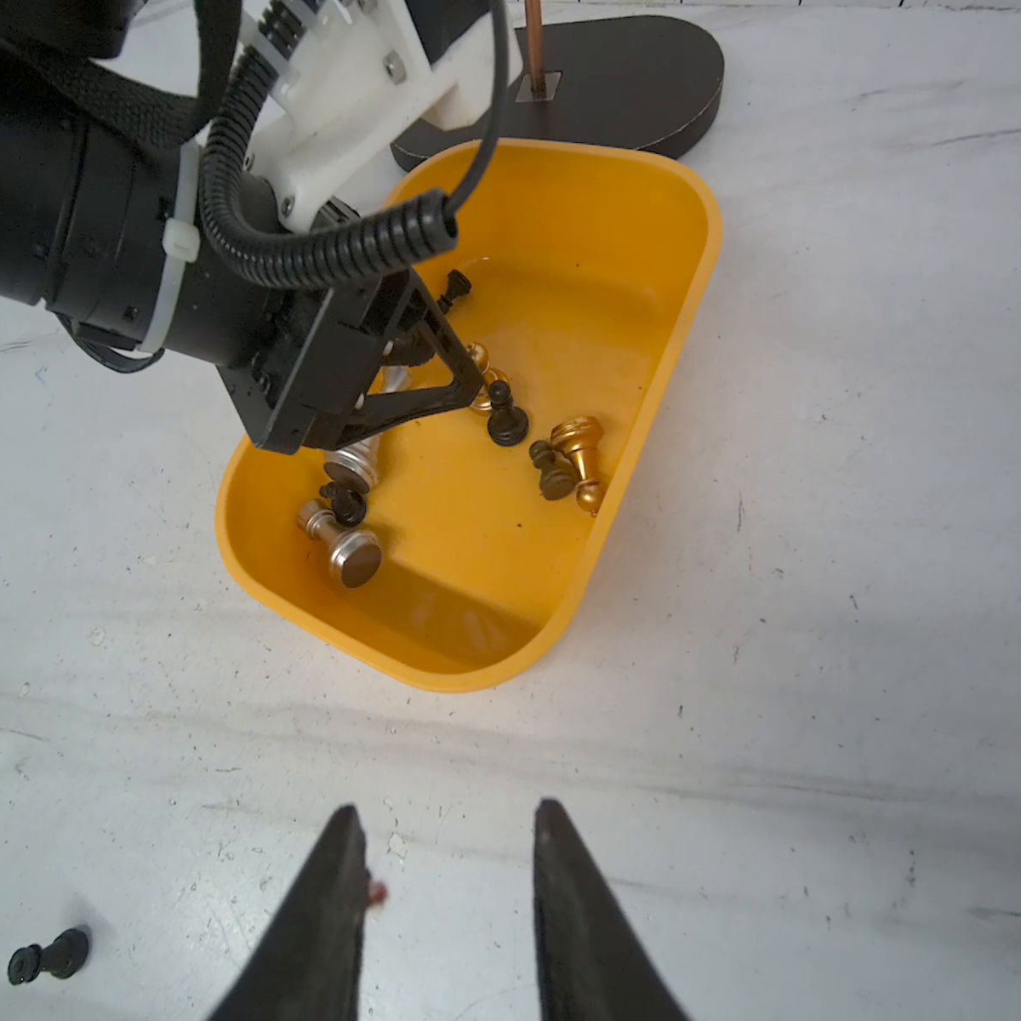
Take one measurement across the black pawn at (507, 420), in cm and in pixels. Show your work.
Actual span ≈ 3.1 cm
Endpoints: (507, 384), (507, 446)
Apparent span = 446 − 384 = 62 px
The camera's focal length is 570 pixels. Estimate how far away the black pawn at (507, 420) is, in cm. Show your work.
Distance from the camera = focal length × actual span / apparent span = 570 × 3.1 / 62 = 28.5 cm
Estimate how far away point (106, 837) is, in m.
0.275
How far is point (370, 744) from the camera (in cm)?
25.9
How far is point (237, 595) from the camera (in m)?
0.307
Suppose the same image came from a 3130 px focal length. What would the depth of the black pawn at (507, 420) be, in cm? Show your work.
Distance from the camera = focal length × actual span / apparent span = 3130 × 3.1 / 62 = 156.5 cm
